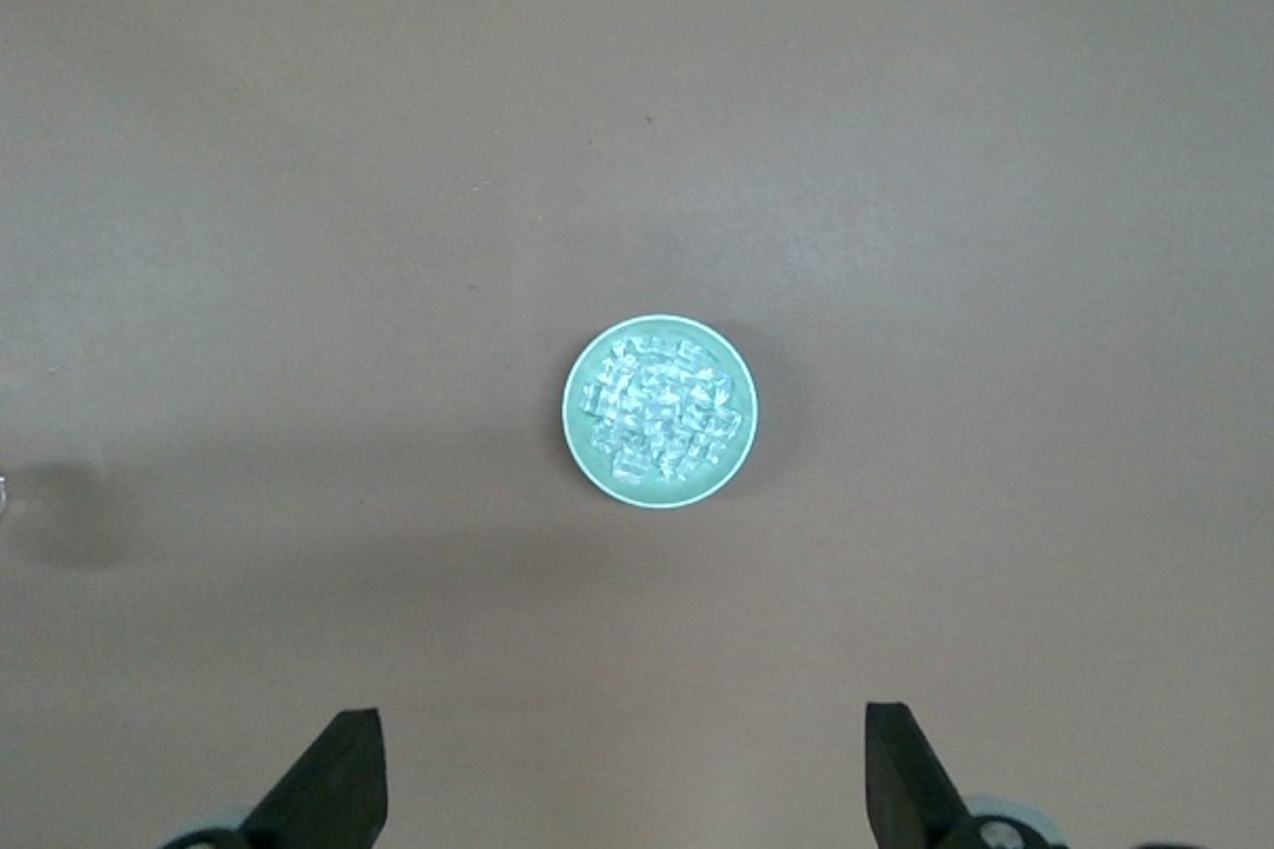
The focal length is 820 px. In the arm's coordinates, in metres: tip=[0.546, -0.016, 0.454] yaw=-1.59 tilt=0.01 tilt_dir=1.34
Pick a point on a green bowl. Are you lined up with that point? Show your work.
Green bowl: pixel (658, 491)
Going straight down, the gripper lands at: (662, 436)
Error right in the image ≈ -0.003 m
Error up in the image ≈ -0.039 m
Image right, in the arm's axes = (cos(yaw), sin(yaw)) = (cos(-1.59), sin(-1.59)) = (-0.019, -1.000)
Image up, in the arm's axes = (-sin(yaw), cos(yaw)) = (1.000, -0.019)
Move = error right · image right + error up · image up = -0.003 · (-0.019, -1.000) + (-0.039) · (1.000, -0.019) = (-0.039, 0.004) m
Goal = tip + move = (0.546, -0.016) + (-0.039, 0.004) = (0.507, -0.012) m
Length of the move = √((-0.039)² + 0.004²) = 0.039 m
Lined up (within 0.02 m)? 0.039 ≥ 0.02, so no
